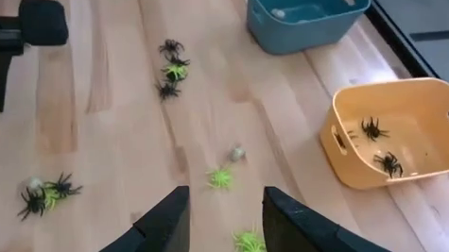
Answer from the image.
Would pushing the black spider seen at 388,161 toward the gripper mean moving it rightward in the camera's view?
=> no
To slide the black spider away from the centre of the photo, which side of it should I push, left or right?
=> left
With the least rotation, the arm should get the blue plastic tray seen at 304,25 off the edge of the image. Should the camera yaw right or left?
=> left
